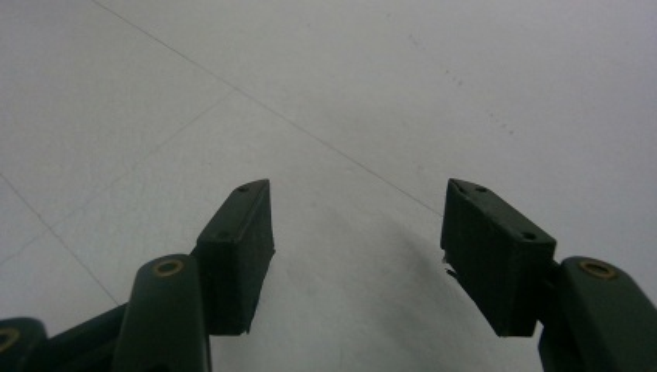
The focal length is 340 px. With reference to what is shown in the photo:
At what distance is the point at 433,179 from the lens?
0.446ft

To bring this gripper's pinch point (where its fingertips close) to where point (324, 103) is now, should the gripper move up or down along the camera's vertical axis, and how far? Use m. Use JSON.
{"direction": "up", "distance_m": 0.045}

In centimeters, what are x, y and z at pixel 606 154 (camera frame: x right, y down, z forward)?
(12.0, -1.3, 14.3)

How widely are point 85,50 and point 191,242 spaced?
0.433 ft

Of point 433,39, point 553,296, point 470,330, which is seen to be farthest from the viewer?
point 433,39

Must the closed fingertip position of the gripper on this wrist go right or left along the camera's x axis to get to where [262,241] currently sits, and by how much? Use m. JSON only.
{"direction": "left", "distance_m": 0.026}

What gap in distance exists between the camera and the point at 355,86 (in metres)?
0.16

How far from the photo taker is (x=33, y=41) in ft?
0.59

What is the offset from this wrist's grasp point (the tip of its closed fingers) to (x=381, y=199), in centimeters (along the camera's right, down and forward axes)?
(1.2, -0.1, 1.8)

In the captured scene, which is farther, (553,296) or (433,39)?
(433,39)

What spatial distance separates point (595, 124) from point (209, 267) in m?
0.17

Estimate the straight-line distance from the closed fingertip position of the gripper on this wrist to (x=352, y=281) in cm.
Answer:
2.6

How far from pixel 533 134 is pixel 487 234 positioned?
99 mm

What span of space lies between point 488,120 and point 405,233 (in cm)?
7.2

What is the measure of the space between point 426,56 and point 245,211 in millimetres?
140

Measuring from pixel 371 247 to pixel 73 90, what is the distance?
15.8 cm

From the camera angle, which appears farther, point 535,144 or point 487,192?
point 535,144

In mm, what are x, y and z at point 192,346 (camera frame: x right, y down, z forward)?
(-20, 23, 49)

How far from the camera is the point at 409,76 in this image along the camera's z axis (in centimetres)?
16.7

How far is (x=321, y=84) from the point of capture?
163mm

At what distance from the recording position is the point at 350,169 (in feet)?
0.45

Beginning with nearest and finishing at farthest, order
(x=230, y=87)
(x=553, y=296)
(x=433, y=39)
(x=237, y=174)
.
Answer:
(x=553, y=296), (x=237, y=174), (x=230, y=87), (x=433, y=39)

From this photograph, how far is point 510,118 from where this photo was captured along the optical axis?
154mm

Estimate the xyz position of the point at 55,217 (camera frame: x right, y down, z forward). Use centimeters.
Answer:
(-10.2, 1.2, 12.5)

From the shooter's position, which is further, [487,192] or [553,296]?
[487,192]

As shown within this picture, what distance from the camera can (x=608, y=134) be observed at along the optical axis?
0.15 m

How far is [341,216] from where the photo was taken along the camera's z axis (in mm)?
127
